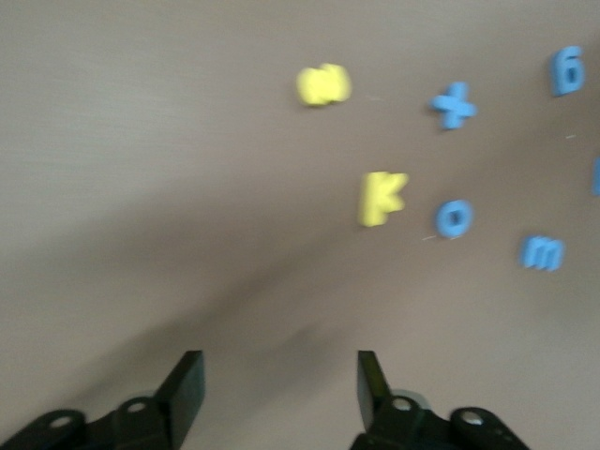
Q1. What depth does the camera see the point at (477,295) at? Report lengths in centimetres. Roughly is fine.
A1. 27 centimetres

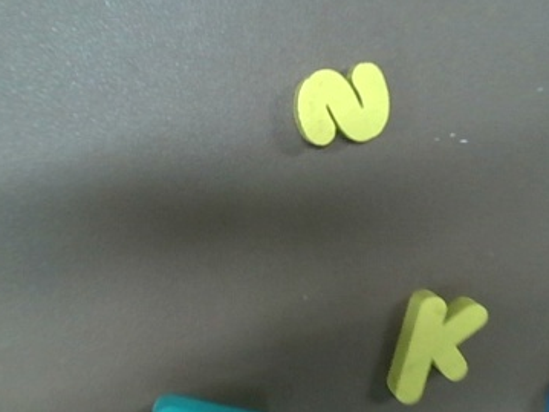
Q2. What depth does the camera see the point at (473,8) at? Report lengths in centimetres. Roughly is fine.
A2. 17 centimetres

